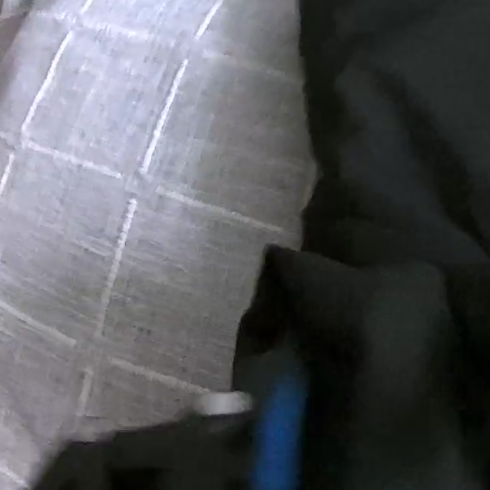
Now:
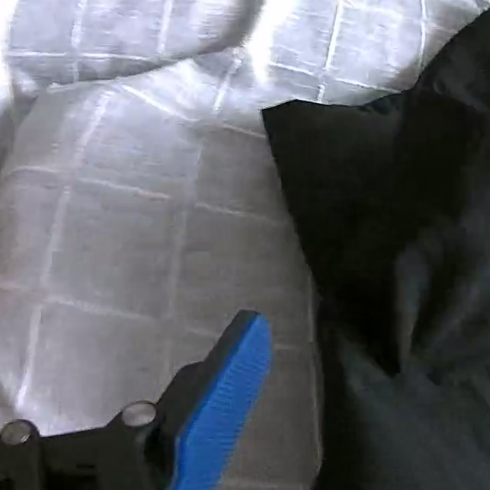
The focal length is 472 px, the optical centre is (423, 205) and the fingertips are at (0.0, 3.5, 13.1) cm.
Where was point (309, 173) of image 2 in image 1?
[342, 31]
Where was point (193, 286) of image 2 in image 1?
[177, 141]
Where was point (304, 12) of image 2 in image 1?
out of view
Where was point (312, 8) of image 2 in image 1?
out of view
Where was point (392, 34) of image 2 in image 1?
out of view
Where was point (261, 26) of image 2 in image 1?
out of view
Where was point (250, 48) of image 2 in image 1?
out of view
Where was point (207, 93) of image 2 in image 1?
out of view
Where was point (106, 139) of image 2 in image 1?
out of view
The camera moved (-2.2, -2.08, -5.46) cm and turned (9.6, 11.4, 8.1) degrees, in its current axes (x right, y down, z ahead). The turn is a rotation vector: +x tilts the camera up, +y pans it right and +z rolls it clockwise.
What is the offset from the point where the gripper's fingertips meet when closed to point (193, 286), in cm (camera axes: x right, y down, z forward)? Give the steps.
Match in image 1: (177, 141)
Lens distortion: significant, but it mostly cancels in the depth
Without the rotation = (177, 141) rotated by (-9.6, -11.4, -8.1) degrees = (41, 264)
Parallax in x = 41 − 193 = -152 px
Pixels from centre = 41 − 423 = -382 px
Depth = (focal length × move right − pixels from centre × move ahead) / parallax = (472 × (-2.2) − (-382) × (-5.46)) / (-152) = (-1038.4 − 2085.72) / (-152) = -3124.12 / (-152) = 20.6 cm
Right of the camera ≈ -11.1 cm
Down from the camera ≈ 3.9 cm
Offset = (right, down, depth) − fingertips = (-11.1, 3.9, 20.6) − (0.0, 3.5, 13.1) = (-11.1, 0.4, 7.5) cm
If I closed now, would that point be between the fingertips? no
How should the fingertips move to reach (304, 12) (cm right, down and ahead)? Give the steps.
Match in image 1: out of view, so can't triangulate
Depth ≈ 30.5 cm
Right of the camera ≈ -8.4 cm
Down from the camera ≈ -13.5 cm
Offset = (right, down, depth) − fingertips = (-8.4, -13.5, 30.5) − (0.0, 3.5, 13.1) = (-8.4, -17.0, 17.4) cm
If I closed now, would that point be between the fingertips? no
